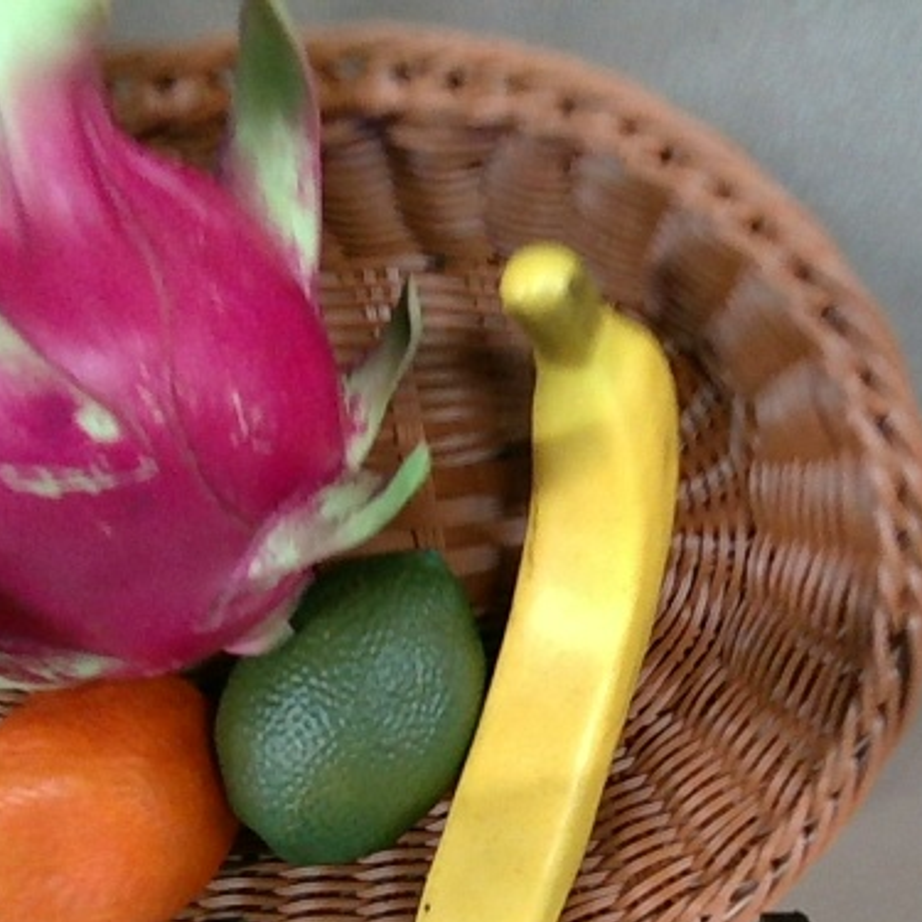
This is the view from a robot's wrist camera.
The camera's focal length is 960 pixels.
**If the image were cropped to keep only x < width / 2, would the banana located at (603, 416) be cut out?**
Yes

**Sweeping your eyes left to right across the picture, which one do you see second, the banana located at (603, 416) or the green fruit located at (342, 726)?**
The banana

